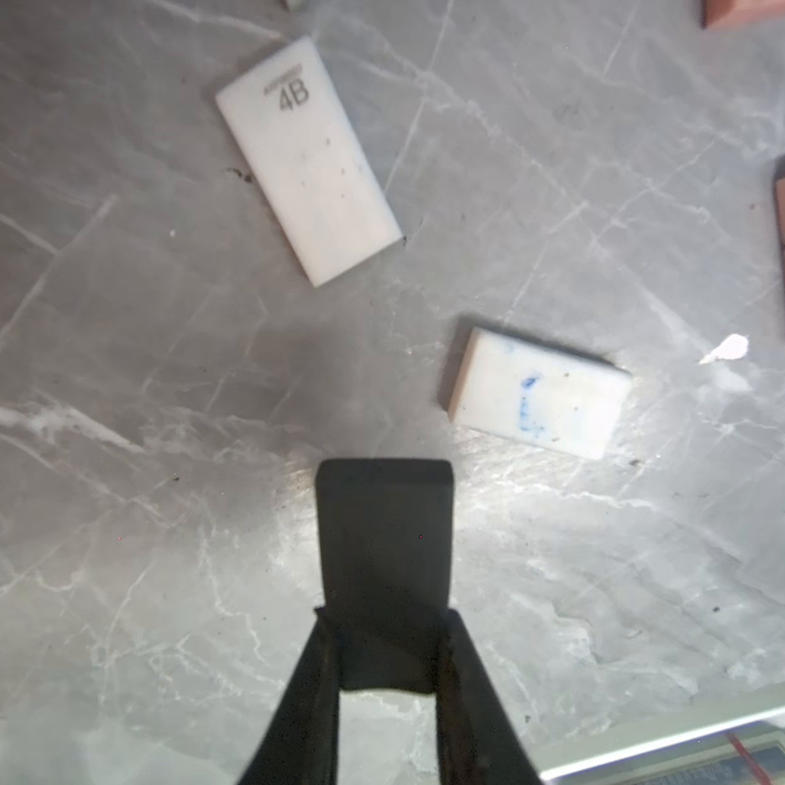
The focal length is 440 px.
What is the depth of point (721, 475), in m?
0.14
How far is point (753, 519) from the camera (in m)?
0.14
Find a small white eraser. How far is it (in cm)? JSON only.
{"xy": [280, 107], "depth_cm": 9.6}
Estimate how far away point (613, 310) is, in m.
0.12
